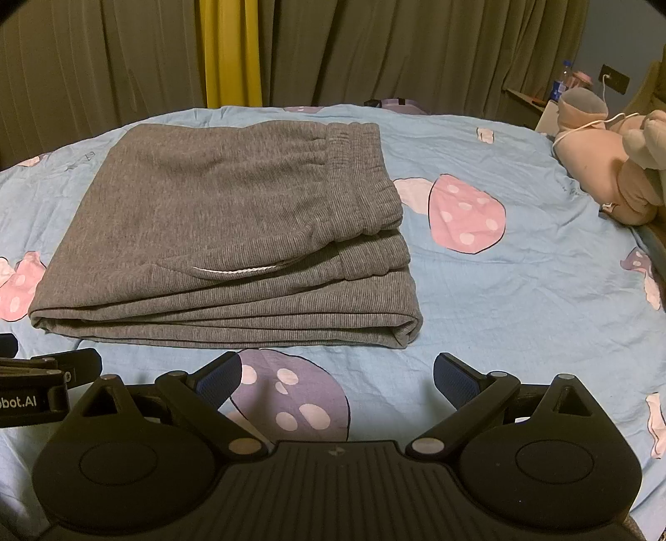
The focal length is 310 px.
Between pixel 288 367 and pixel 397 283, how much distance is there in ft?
0.314

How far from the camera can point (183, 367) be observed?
0.651ft

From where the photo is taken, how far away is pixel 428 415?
19.3 centimetres

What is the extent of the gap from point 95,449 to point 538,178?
568 millimetres

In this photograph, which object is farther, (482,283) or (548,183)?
(548,183)

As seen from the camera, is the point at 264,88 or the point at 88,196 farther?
the point at 264,88

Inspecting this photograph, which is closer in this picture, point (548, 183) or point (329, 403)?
point (329, 403)

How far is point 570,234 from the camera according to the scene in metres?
0.330

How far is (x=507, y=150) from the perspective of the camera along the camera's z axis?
18.43 inches

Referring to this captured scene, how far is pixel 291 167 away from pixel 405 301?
15.1 cm

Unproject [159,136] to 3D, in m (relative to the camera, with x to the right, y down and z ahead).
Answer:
(-0.201, -0.168, 0.284)

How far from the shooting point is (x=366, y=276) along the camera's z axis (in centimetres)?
22.6

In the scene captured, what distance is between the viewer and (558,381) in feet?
0.232

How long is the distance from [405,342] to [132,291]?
0.197 m

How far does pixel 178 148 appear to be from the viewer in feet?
0.902

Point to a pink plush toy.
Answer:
(604, 166)

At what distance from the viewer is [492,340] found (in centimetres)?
23.5

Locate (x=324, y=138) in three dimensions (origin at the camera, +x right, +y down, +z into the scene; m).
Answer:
(-0.011, -0.136, 0.269)
